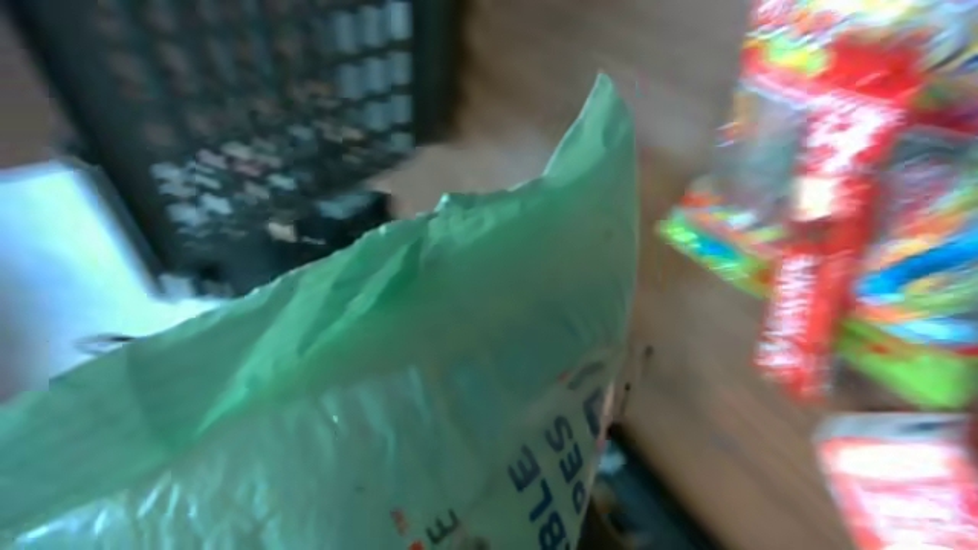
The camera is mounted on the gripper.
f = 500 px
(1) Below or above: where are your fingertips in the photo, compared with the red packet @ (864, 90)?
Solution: In the photo, the fingertips are below the red packet @ (864, 90).
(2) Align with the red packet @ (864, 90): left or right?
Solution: Hmm, right.
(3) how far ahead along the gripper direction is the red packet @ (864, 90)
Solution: 3.8 in in the pointing direction.
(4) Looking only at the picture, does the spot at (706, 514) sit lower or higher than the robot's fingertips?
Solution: In the picture, the spot at (706, 514) appears lower than the robot's fingertips.
